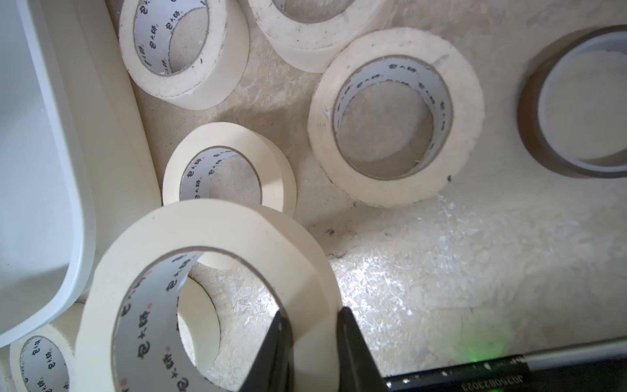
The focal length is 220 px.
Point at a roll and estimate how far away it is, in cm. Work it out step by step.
Pixel: (403, 55)
Endpoints: (320, 80), (469, 154)
Apparent size = √((469 − 320)² + (154 − 80)²) = 166 px
Actual size ≈ 11.4 cm
Depth = focal length × actual size / apparent size = 220 × 11.4 / 166 = 15.1 cm
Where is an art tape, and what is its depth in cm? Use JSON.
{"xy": [308, 44], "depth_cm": 16.7}
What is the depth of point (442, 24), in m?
0.178
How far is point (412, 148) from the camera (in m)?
0.187
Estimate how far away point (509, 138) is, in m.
0.171
